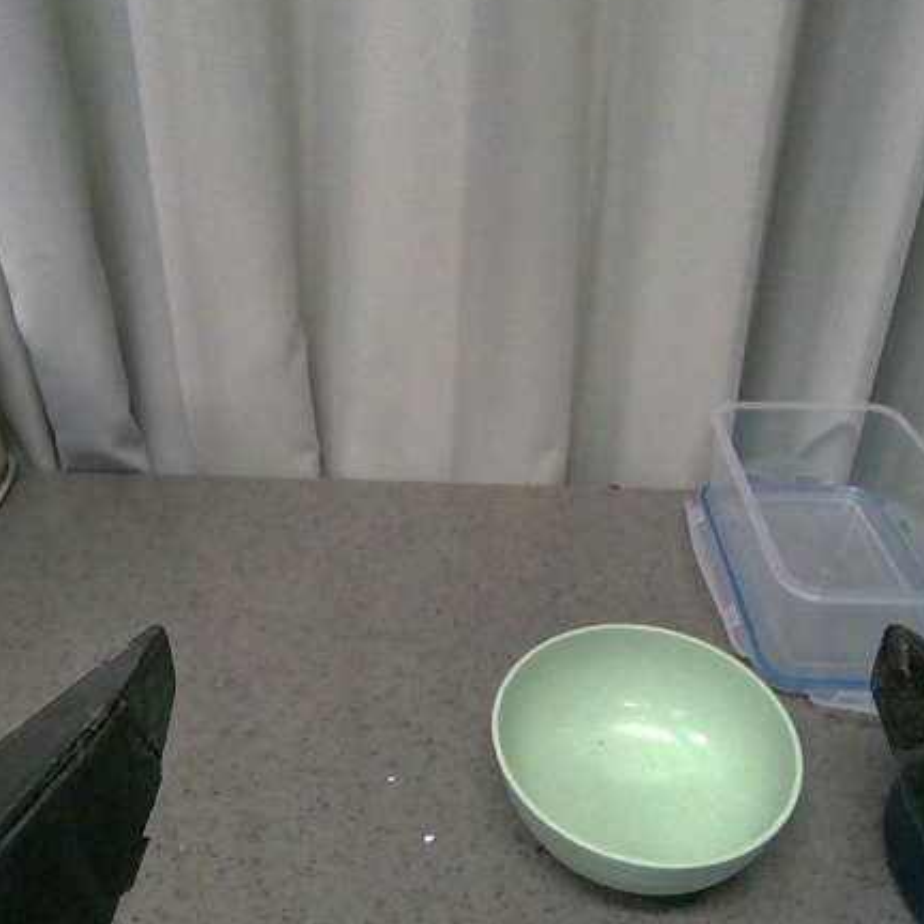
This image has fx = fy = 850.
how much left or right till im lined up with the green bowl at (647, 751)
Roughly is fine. 10 cm right
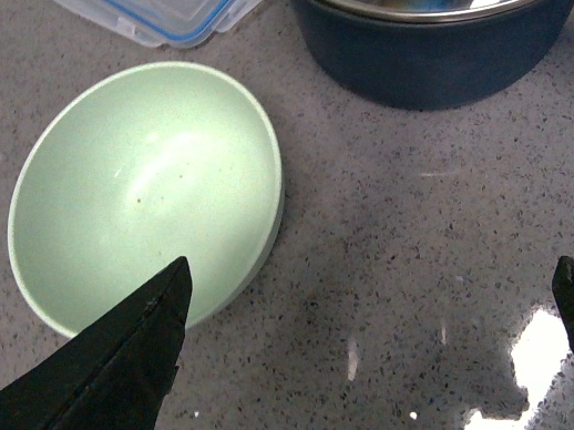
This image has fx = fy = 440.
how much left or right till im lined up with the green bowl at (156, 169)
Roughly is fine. 11 cm left
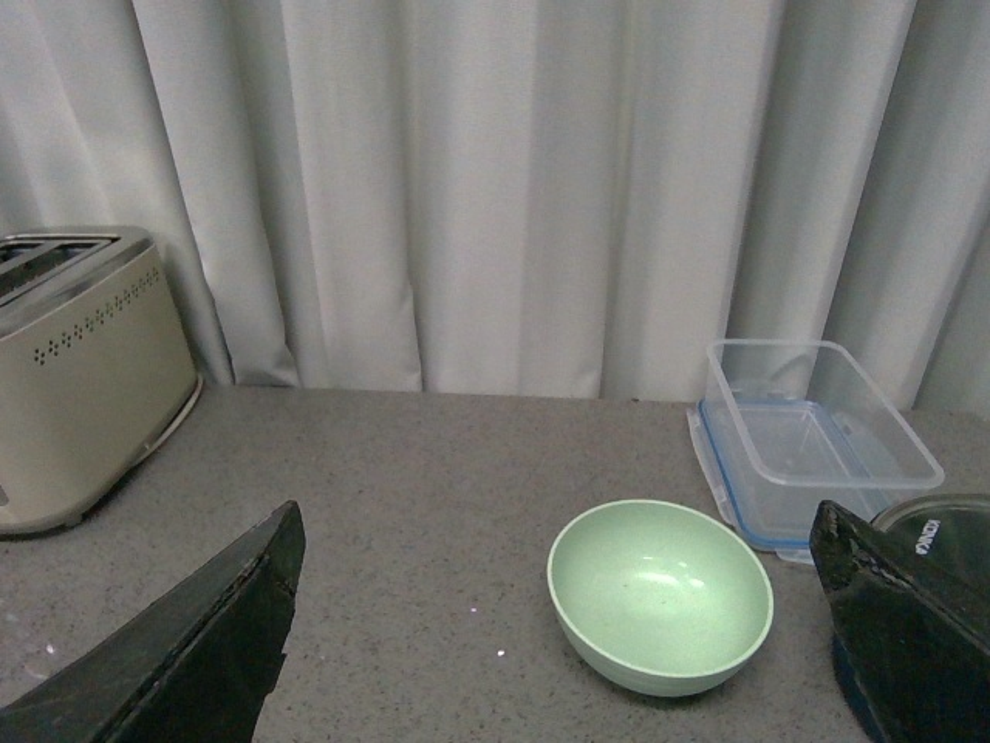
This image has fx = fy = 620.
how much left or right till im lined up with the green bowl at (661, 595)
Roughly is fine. 11 cm right
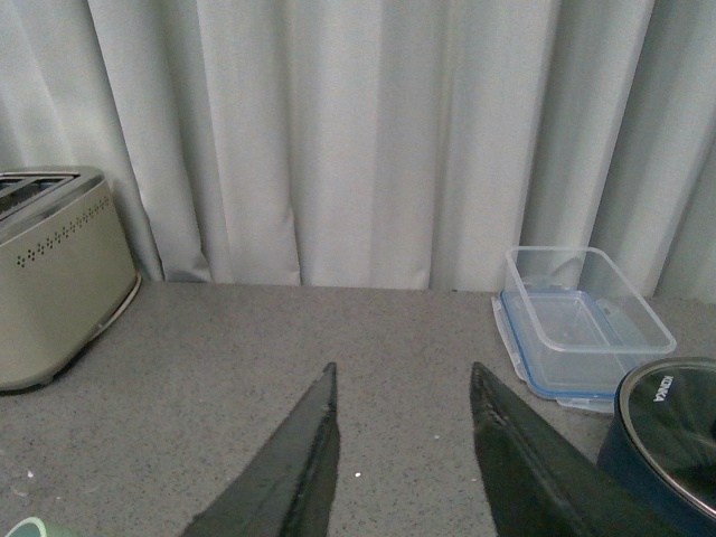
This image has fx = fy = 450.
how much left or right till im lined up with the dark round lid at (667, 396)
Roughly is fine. 26 cm right
